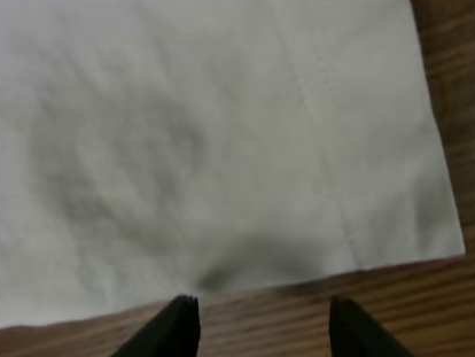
finger alignment to the white fabric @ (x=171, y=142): Left 2 centimeters; up 4 centimeters.
measured depth of the white fabric: 9 centimeters.
